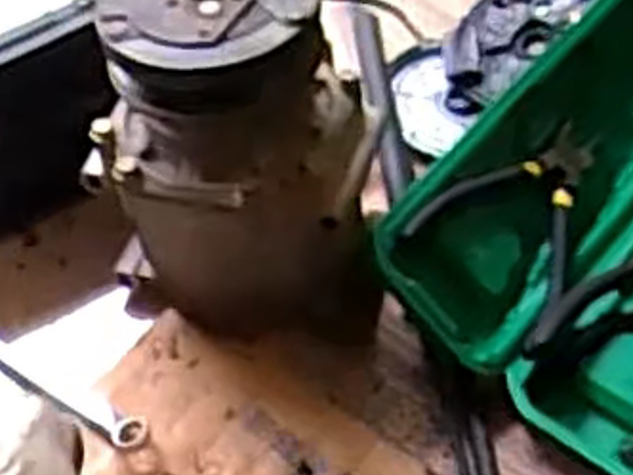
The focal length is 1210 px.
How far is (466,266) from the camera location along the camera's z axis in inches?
25.47

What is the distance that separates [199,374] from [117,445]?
0.204 ft

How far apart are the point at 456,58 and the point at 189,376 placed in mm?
288

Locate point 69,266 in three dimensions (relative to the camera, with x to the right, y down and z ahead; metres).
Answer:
(-0.148, 0.017, 0.721)

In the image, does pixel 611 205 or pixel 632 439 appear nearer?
pixel 632 439

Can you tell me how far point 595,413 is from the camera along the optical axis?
63.3 cm

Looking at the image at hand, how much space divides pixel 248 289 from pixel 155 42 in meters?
0.154

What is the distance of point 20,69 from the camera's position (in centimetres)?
66.4

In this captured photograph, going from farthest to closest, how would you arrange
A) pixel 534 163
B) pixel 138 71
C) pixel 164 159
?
pixel 534 163, pixel 164 159, pixel 138 71

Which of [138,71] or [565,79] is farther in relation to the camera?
[565,79]

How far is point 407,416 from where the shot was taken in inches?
25.44

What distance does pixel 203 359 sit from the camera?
0.670 metres

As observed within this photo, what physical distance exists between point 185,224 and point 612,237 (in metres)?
0.245

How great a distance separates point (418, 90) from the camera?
2.613ft

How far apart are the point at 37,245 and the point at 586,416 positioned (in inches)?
13.17

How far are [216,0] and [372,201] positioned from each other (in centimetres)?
22.1

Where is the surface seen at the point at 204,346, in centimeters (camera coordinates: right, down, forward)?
(-6.2, 6.0, 67.2)

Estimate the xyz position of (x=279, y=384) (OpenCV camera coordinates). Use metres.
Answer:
(-0.020, 0.080, 0.658)

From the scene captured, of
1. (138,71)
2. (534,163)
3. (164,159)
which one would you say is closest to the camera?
(138,71)

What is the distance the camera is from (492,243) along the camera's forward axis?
66.0cm

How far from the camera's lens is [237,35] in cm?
55.0

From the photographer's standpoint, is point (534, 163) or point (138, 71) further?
point (534, 163)

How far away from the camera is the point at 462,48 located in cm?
80.2
